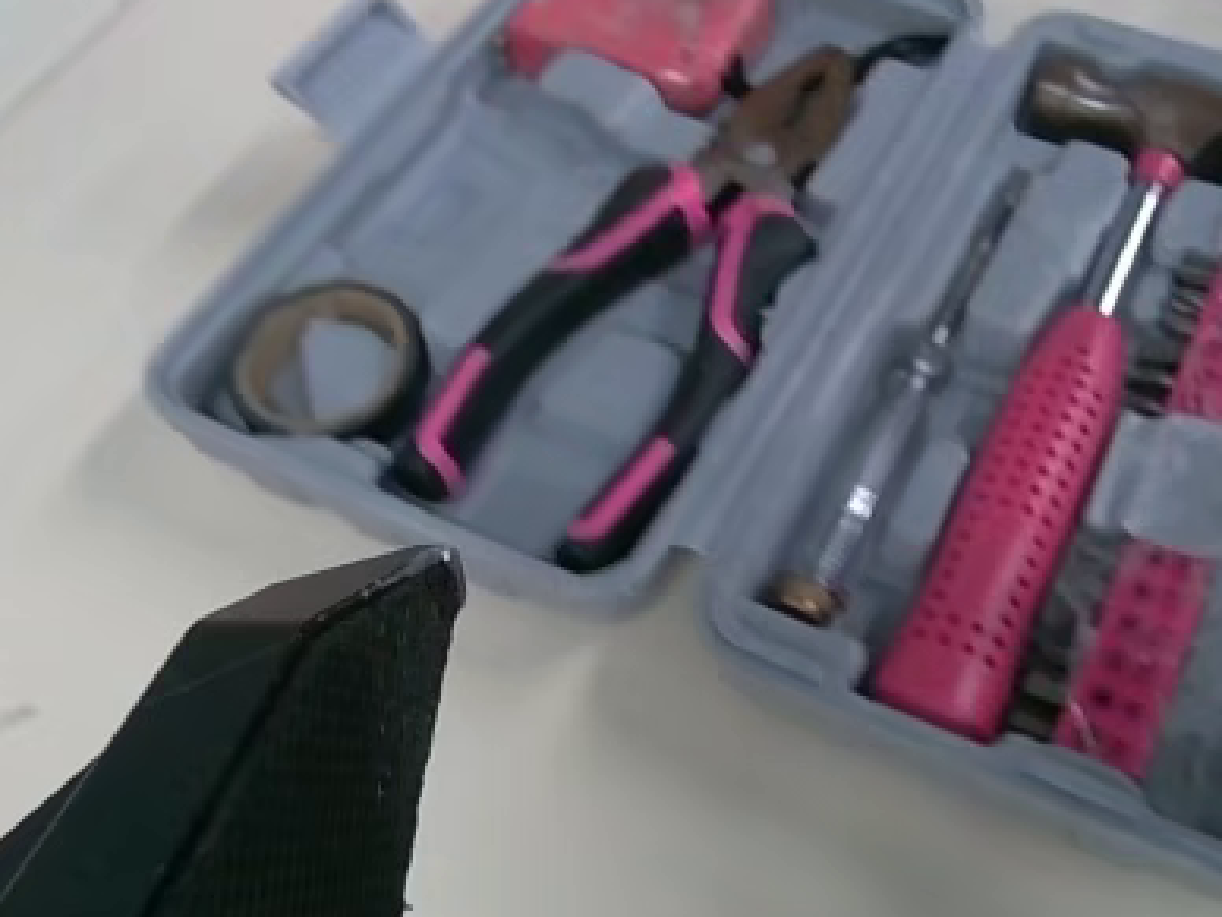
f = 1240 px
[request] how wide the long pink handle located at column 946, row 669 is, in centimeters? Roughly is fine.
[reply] 2
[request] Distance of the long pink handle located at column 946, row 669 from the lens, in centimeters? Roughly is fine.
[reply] 22
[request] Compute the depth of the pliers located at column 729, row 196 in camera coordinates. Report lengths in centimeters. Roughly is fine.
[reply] 29
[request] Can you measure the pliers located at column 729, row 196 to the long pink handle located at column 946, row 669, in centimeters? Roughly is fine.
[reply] 13
